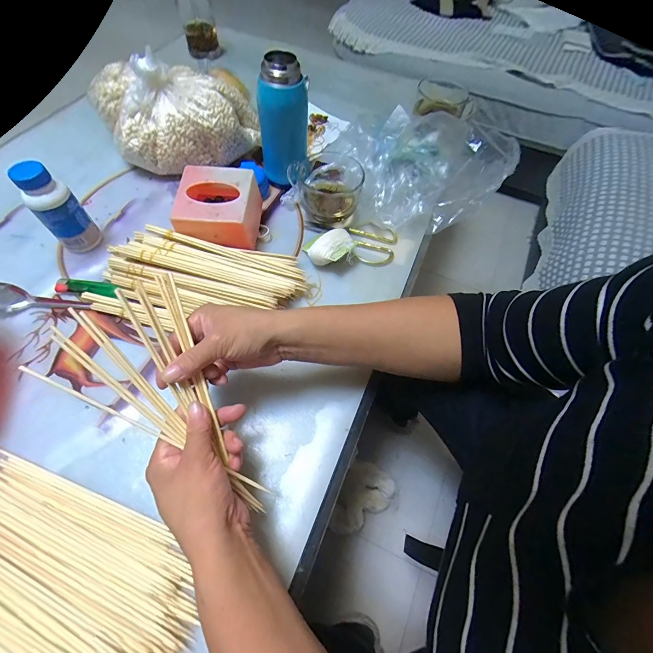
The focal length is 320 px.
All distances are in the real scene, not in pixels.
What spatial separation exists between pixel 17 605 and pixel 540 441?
0.567 metres

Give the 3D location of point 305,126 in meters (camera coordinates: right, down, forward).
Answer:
(-0.036, -0.336, 0.537)

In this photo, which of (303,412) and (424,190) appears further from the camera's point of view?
(424,190)

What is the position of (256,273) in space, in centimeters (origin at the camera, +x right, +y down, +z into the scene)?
(-10.4, -7.7, 47.0)

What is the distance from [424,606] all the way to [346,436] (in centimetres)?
54.6

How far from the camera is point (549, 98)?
3.536 ft

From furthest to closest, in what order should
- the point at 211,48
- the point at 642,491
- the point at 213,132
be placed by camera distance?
1. the point at 211,48
2. the point at 213,132
3. the point at 642,491

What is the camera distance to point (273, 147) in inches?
22.22

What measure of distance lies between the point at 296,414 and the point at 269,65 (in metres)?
0.498

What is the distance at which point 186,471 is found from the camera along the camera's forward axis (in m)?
0.256

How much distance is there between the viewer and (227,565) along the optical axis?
0.237m

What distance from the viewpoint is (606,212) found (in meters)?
0.397

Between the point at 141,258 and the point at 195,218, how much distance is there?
0.094m

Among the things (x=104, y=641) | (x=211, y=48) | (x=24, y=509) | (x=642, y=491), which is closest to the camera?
(x=642, y=491)

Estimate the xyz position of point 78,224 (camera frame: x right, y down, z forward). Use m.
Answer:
(-0.367, -0.150, 0.473)

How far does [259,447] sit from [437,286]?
0.946m

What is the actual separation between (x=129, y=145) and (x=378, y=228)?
453 mm

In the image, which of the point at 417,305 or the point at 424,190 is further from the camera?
the point at 424,190

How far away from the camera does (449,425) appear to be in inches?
17.46

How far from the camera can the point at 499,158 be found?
57.4 cm

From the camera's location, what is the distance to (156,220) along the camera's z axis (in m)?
0.568

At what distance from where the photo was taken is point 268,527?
339 mm

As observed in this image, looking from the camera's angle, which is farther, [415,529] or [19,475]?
[415,529]
